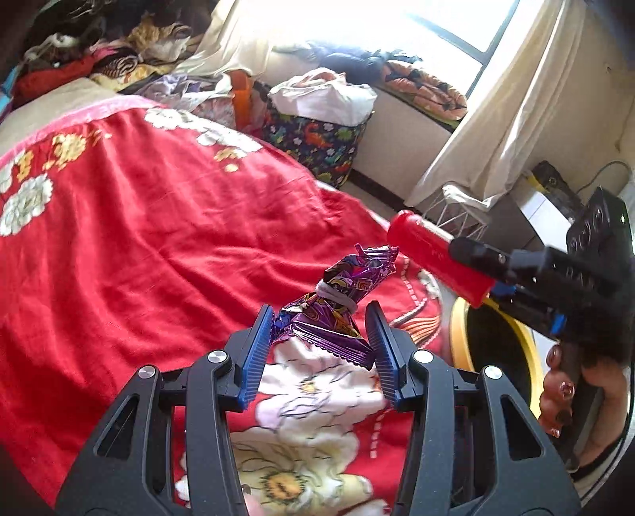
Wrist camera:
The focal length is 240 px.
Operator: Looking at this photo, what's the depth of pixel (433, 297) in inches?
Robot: around 12.3 in
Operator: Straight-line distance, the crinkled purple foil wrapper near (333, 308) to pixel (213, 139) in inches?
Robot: around 13.7 in
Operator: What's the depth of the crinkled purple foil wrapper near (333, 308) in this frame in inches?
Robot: around 4.7 in
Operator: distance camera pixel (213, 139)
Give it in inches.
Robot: around 13.2 in
